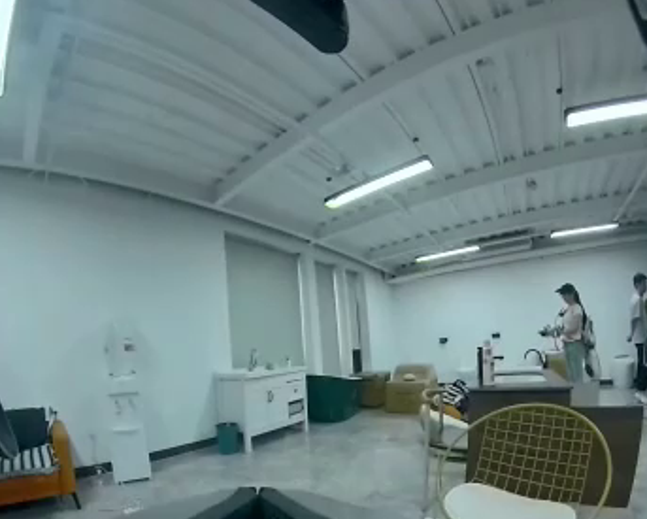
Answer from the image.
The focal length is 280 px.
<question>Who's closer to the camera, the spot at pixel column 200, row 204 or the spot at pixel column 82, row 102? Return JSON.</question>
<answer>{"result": "spot at pixel column 82, row 102"}</answer>
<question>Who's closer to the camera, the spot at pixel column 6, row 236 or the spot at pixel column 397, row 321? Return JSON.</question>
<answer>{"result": "spot at pixel column 6, row 236"}</answer>
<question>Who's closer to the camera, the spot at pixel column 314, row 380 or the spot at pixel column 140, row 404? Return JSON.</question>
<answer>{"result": "spot at pixel column 140, row 404"}</answer>
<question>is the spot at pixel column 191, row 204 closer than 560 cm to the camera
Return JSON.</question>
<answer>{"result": true}</answer>
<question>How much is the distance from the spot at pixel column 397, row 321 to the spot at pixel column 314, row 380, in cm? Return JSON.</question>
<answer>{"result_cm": 319}</answer>
